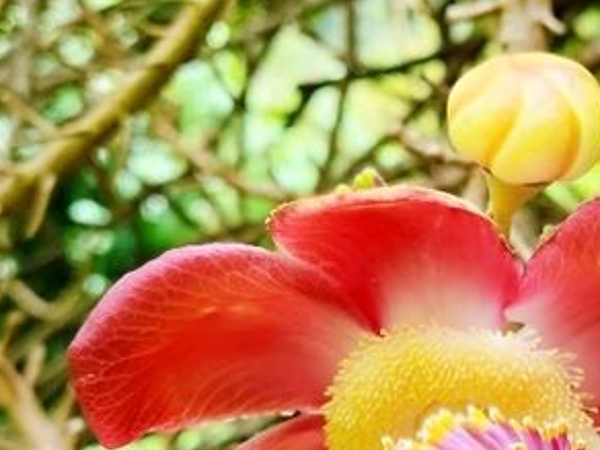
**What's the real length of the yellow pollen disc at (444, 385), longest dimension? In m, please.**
0.031

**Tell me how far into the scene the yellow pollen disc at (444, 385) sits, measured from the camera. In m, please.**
0.278

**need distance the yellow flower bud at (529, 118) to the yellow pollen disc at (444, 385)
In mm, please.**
37

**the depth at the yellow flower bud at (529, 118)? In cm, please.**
26.2

